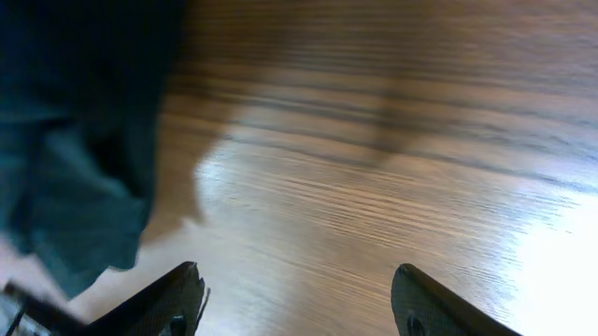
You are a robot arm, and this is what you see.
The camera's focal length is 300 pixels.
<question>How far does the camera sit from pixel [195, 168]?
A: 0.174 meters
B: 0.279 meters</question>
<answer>A</answer>
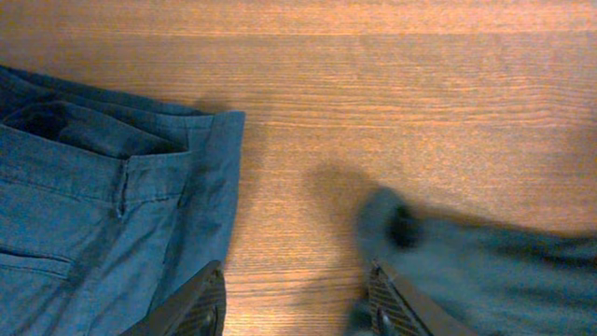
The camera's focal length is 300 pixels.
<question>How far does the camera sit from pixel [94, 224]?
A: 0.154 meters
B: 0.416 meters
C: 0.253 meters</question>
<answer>C</answer>
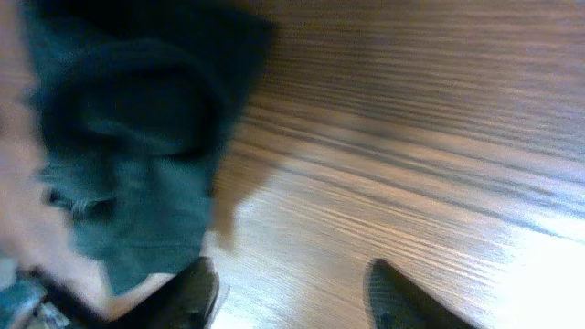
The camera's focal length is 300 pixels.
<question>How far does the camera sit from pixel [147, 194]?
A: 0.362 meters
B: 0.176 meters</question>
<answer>B</answer>
